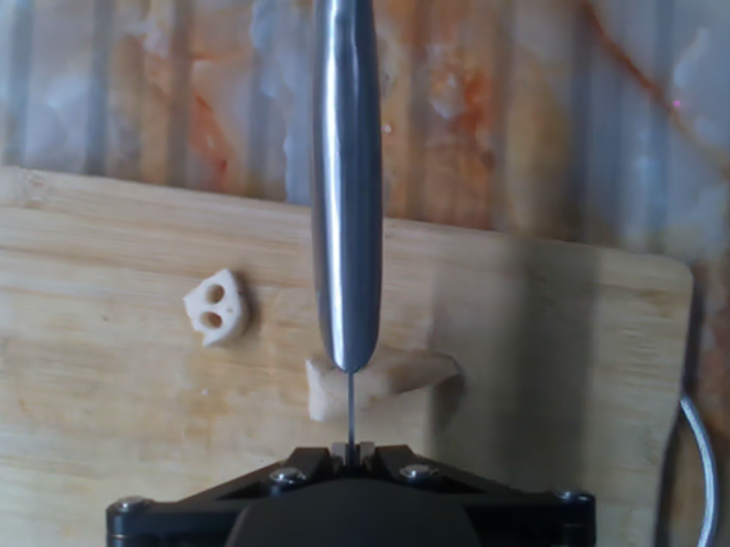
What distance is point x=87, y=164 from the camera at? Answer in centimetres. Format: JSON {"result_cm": 34.2}
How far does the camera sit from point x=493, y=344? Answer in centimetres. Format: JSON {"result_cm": 32.6}
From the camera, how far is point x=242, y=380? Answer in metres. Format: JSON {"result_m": 0.324}
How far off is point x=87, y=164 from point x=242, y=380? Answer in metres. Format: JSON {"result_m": 0.133}
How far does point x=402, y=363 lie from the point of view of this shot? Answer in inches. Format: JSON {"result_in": 12.6}
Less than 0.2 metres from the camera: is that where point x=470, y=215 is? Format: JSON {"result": false}
